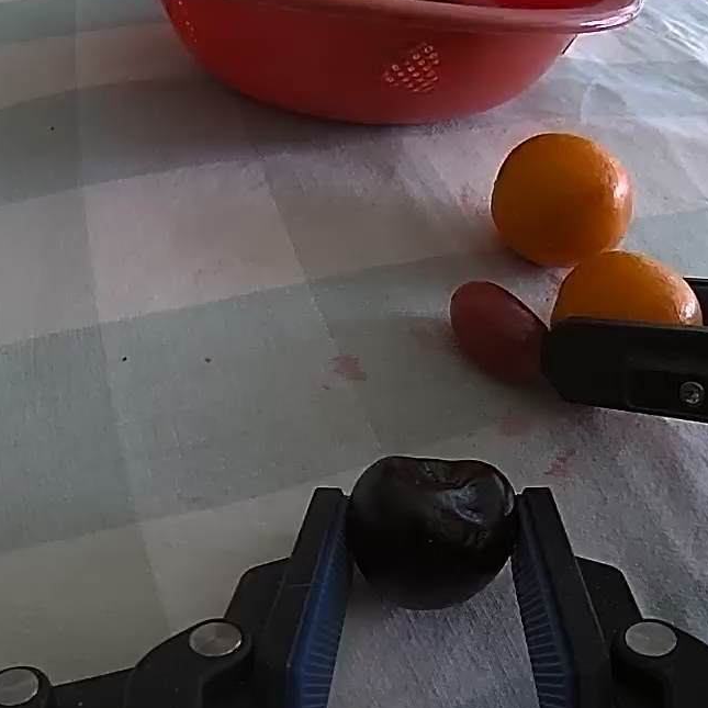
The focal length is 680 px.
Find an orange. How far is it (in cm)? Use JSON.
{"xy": [563, 197], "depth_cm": 17.6}
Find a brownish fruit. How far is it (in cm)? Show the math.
Location: (496, 330)
Endpoints: (471, 359), (525, 304)
Apparent size = √((525 - 471)² + (359 - 304)²) = 77 px
Real size ≈ 1.9 cm
Depth = focal length × real size / apparent size = 680 × 1.9 / 77 = 16.8 cm
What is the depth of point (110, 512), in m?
0.12
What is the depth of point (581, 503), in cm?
15.0
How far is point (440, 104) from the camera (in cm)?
20.7
